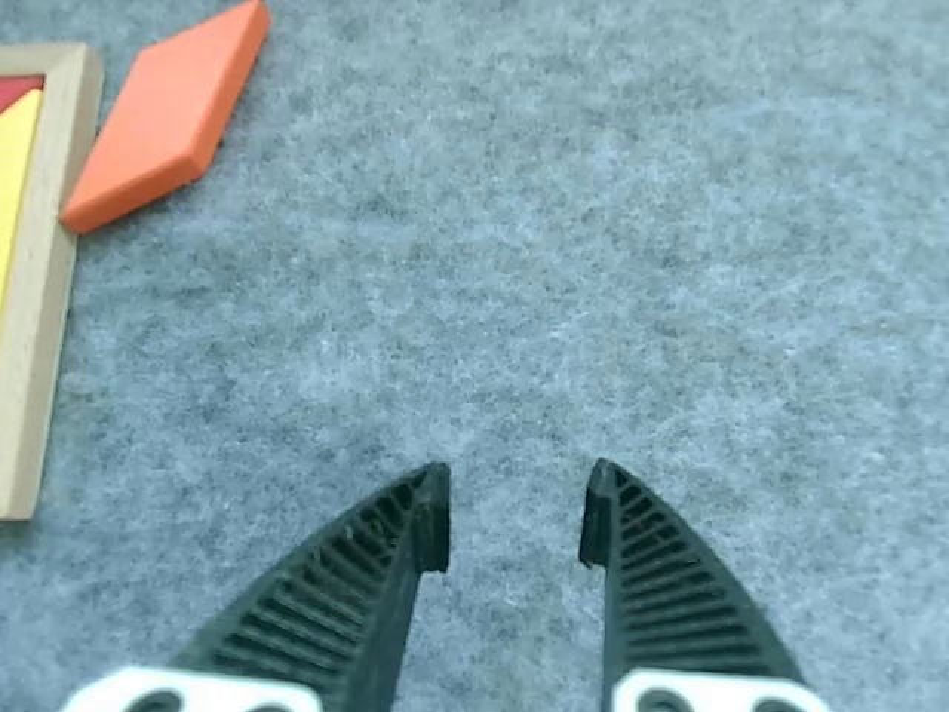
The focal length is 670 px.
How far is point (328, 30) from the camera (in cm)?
18.0
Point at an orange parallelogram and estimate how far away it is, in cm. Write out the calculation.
Position in the image: (166, 110)
Edge pixels: (119, 94), (219, 142)
Size in pixels = √((219 − 119)² + (142 − 94)²) = 111 px
Real size ≈ 2.8 cm
Distance from the camera = focal length × real size ÷ size in pixels = 670 × 2.8 ÷ 111 = 16.9 cm
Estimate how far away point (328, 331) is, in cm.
15.7
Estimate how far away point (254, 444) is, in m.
0.151
